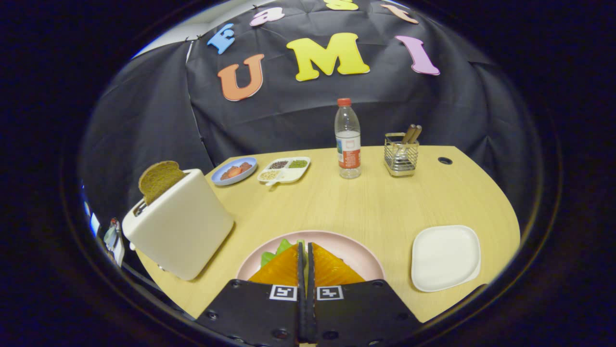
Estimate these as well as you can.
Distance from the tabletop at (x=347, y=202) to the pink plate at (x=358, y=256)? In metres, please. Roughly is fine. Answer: approx 0.16 metres
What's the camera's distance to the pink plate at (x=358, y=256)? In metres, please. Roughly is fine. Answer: 0.19 metres from the camera.
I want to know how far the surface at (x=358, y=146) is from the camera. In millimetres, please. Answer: Roughly 369 millimetres.
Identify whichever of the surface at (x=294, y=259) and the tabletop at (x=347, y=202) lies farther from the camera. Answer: The tabletop at (x=347, y=202) is further away.
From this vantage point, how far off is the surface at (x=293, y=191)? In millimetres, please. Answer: 412 millimetres from the camera.
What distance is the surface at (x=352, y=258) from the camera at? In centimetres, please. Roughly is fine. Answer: Roughly 19 centimetres from the viewpoint.
